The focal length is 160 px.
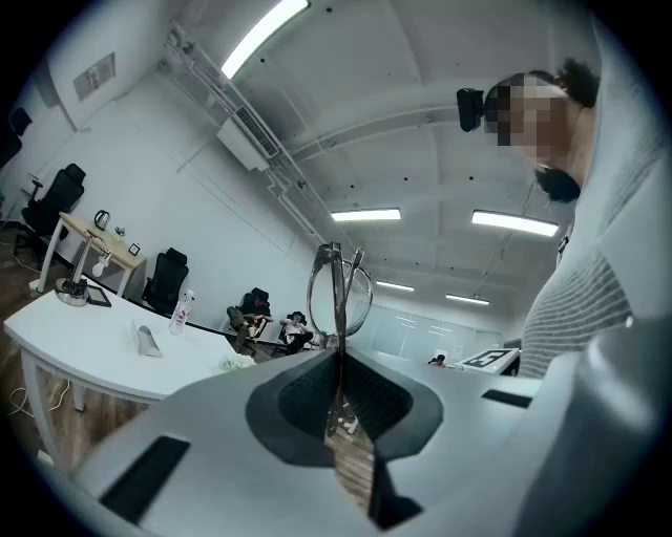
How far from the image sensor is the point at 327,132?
1844mm

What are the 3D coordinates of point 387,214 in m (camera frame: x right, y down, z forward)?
(0.747, -0.813, 2.151)

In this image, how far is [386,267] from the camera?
505.6 centimetres

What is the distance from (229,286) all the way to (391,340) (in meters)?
4.722

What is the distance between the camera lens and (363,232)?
416.8 cm

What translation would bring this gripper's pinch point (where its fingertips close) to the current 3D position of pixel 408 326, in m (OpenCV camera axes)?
(2.343, 1.764, 4.584)

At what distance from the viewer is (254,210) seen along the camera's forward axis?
9.057 ft

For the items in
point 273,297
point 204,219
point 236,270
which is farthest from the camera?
point 273,297

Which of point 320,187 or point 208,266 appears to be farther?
point 320,187

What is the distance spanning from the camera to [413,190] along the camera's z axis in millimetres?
2469

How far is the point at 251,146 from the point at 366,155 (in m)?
1.796

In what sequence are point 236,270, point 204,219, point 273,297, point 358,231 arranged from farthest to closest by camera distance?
point 358,231, point 273,297, point 236,270, point 204,219

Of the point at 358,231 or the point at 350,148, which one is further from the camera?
the point at 358,231

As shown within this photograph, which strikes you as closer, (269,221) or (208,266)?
(208,266)

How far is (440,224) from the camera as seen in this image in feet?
9.450

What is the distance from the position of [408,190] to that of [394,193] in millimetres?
290

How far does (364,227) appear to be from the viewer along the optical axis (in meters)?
3.970

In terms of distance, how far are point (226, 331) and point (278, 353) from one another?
3.887 ft

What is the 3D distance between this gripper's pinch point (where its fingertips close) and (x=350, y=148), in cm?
290.6

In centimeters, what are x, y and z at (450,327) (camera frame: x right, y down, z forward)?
(358.7, 179.1, 415.7)

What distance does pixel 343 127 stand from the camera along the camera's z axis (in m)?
1.706

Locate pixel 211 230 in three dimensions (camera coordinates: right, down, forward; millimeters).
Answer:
(-2064, -673, 2186)

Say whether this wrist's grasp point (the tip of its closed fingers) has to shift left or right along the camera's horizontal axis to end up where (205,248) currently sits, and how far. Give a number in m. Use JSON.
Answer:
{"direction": "left", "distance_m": 2.143}

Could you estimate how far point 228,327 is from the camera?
255.5 centimetres

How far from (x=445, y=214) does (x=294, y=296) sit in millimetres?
3776

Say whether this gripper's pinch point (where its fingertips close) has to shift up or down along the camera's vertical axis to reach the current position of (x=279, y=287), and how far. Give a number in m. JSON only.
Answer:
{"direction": "down", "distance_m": 0.339}

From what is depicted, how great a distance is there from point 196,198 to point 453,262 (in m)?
5.719
